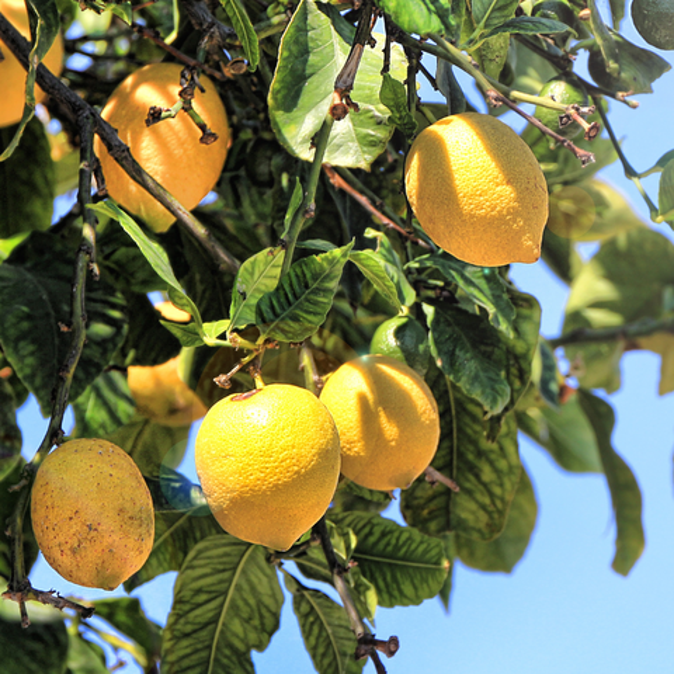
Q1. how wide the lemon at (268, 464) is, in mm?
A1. 71

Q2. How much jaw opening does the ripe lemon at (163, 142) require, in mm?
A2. 73

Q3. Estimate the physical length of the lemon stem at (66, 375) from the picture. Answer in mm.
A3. 234

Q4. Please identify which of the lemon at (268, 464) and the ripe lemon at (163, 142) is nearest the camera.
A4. lemon

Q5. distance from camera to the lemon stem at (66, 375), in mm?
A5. 544

